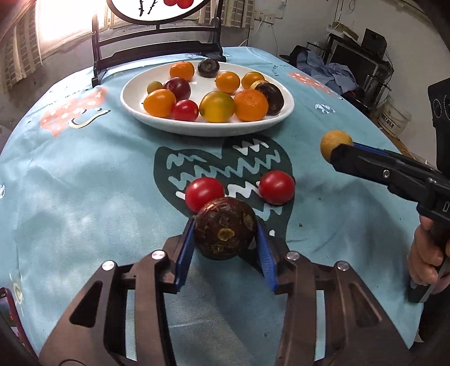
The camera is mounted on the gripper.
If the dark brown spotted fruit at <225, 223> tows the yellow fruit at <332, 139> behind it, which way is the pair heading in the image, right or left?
Left.
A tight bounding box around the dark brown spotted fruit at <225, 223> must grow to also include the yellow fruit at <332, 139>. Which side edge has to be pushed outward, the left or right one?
Right.
